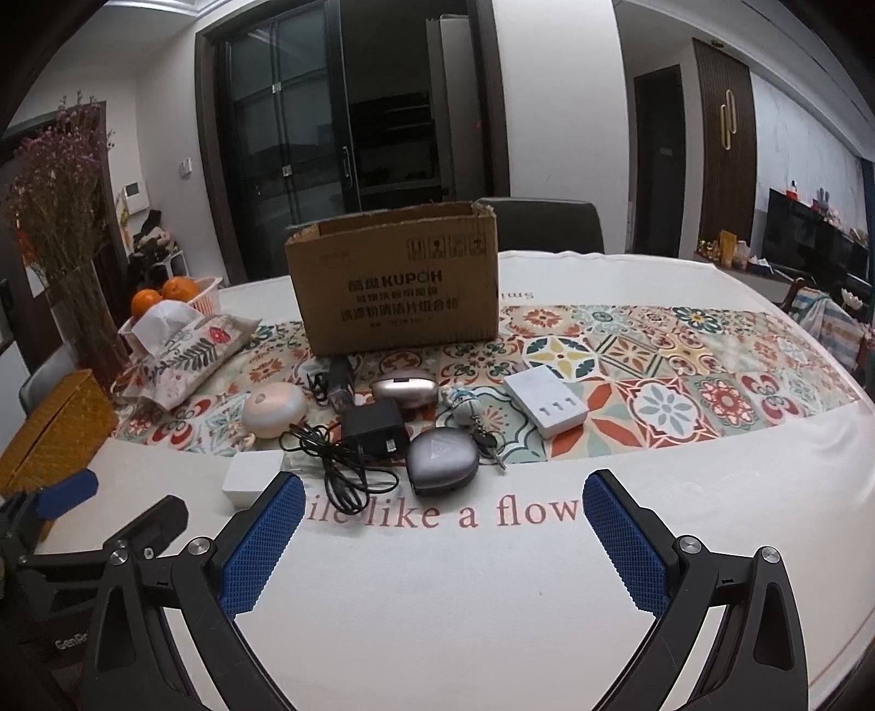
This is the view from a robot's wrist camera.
Which is more compact in actual size, the small silvery oval gadget near (411, 388) or the brown cardboard box near (405, 277)?
A) the brown cardboard box
B) the small silvery oval gadget
Answer: B
Up or down in the image: which way must the brown cardboard box near (405, 277) move to reach the small silvery oval gadget near (411, 388)?
A) up
B) down
Answer: B
